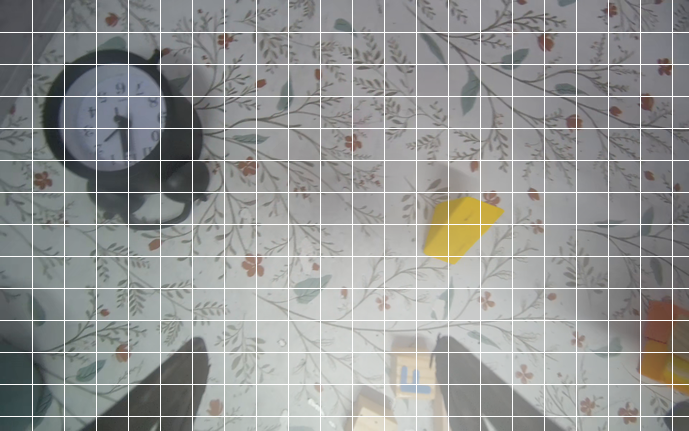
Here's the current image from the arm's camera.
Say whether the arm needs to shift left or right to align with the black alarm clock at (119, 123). left
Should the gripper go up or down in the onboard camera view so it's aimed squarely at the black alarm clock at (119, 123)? up
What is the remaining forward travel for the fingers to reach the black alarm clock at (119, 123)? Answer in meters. 0.117 m
